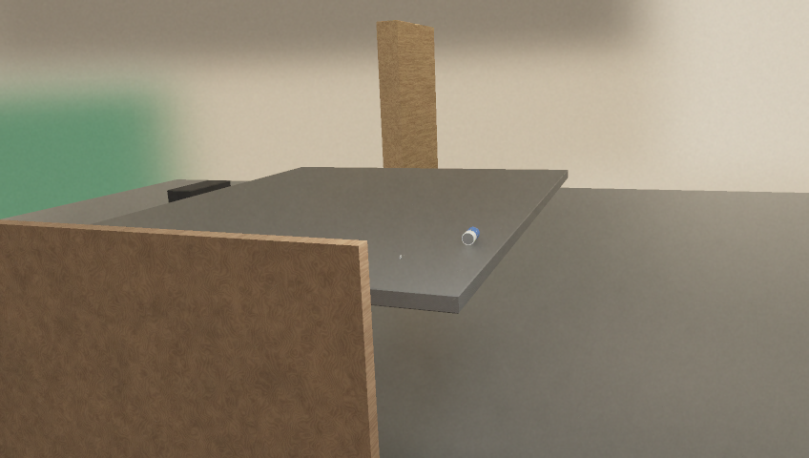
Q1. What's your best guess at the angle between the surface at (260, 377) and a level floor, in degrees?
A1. about 90°

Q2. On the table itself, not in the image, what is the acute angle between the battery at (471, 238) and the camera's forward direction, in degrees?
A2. about 19°

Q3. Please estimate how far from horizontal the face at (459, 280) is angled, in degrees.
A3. about 0°

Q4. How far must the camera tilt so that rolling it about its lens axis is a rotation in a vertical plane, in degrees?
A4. about 13°

